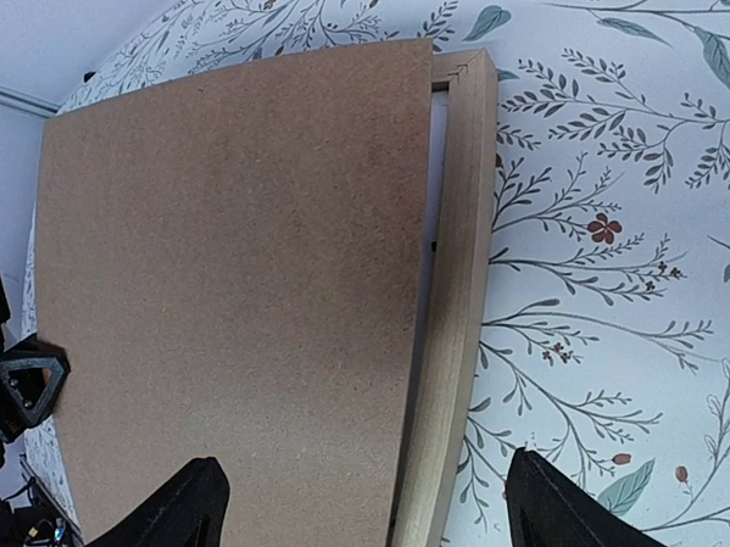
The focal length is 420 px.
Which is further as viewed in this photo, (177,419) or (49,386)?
(49,386)

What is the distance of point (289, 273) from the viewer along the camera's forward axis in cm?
17.3

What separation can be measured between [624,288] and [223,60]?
35.2cm

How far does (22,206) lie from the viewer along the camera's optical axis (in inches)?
24.60

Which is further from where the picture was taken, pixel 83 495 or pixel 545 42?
pixel 83 495

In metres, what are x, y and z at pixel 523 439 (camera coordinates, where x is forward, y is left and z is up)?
(0.172, -0.073, -0.076)

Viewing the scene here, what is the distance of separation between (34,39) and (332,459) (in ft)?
2.437

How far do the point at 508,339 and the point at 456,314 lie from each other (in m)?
0.032

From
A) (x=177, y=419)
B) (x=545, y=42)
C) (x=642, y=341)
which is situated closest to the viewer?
(x=642, y=341)

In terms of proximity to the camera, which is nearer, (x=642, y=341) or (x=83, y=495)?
(x=642, y=341)

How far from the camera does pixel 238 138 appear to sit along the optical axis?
17.9cm

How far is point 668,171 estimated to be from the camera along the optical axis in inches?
5.86

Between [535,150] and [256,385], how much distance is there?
173 mm

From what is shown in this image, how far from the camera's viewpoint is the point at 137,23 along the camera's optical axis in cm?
46.4

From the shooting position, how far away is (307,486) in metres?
0.175

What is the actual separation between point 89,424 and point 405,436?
24.0cm

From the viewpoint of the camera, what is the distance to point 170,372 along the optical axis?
207 mm

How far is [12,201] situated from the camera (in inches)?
23.94

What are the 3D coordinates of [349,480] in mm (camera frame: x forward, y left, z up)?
(166, 7, -90)

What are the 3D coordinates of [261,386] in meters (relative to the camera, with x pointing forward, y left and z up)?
(0.182, 0.047, -0.052)

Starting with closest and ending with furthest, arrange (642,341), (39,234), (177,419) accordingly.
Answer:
1. (642,341)
2. (177,419)
3. (39,234)

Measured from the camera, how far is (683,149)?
0.477 ft

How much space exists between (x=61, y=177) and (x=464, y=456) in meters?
0.316
